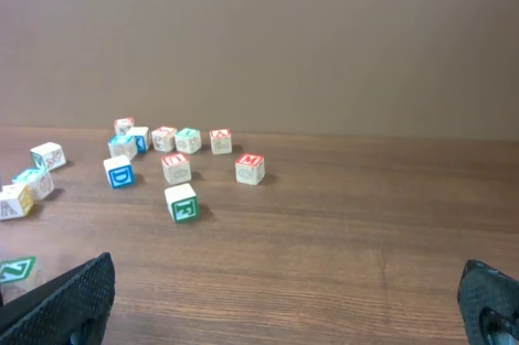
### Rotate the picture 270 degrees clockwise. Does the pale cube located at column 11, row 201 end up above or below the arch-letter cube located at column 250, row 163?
Below

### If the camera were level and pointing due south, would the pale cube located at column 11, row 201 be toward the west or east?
East

